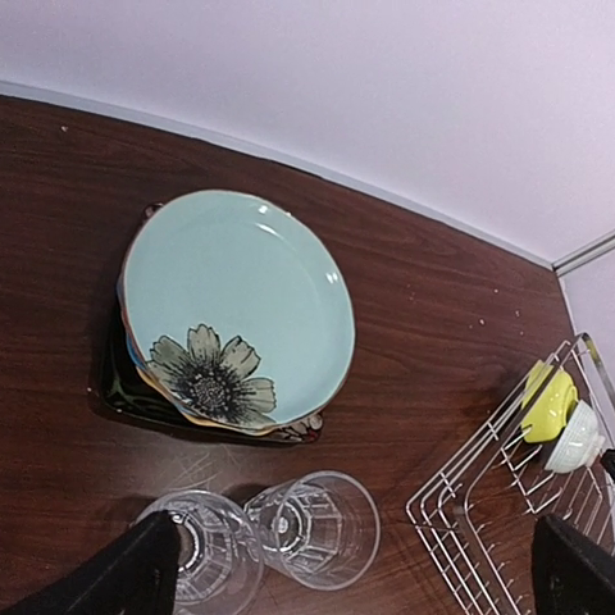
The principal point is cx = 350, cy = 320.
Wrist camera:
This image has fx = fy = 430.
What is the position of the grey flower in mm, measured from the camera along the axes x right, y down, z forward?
(-102, 40, 293)

